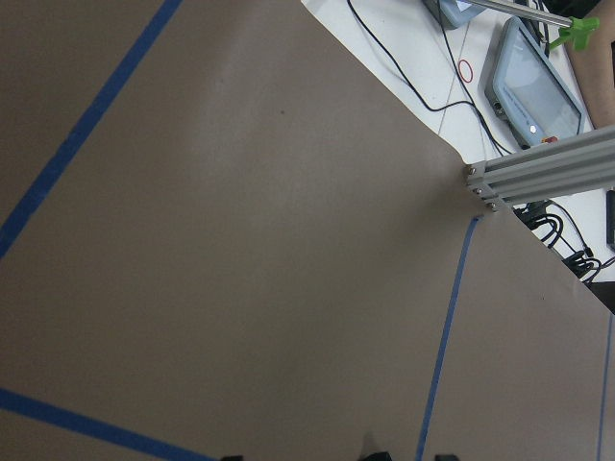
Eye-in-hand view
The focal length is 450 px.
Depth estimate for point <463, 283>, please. around 52.2cm
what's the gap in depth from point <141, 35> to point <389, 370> around 9.9cm
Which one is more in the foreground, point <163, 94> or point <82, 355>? point <82, 355>
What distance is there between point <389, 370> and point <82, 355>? around 27.2cm
